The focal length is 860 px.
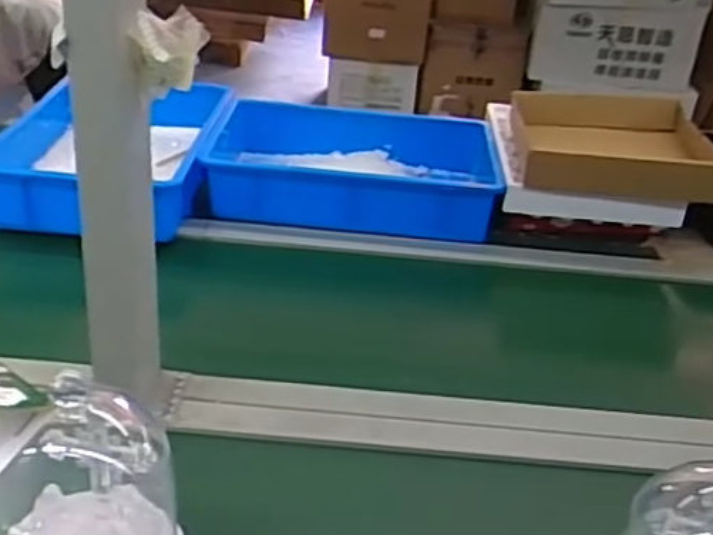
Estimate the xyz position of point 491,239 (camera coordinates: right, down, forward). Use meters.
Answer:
(0.189, -0.039, 1.204)

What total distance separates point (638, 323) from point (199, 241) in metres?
0.702

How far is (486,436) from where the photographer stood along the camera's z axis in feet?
2.667

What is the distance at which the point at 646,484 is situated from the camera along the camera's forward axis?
23.27 inches

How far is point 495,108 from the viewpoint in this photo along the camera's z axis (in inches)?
54.58

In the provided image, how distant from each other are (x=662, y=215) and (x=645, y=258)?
101 mm

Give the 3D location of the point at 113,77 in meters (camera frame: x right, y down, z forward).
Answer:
(-0.191, -0.149, 0.674)

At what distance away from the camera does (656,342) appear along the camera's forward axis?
1353mm

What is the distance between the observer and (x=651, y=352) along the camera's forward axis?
4.536 ft

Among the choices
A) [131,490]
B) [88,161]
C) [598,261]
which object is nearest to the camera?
[131,490]

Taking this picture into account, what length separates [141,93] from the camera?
0.710m

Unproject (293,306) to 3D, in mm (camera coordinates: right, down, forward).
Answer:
(-93, 58, 1285)

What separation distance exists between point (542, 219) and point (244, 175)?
411 millimetres

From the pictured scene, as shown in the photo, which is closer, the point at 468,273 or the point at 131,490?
the point at 131,490

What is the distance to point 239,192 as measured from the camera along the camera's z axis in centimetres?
115.7

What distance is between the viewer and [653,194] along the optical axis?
111.2 centimetres

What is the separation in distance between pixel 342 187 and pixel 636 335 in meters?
0.558

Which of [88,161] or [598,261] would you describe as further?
[598,261]

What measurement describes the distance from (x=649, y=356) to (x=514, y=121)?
0.444m

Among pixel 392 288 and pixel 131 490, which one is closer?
pixel 131 490

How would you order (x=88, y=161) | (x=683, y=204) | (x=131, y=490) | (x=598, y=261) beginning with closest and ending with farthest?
(x=131, y=490) < (x=88, y=161) < (x=683, y=204) < (x=598, y=261)

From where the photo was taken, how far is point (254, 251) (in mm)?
1223

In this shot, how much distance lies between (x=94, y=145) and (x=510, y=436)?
0.448 meters
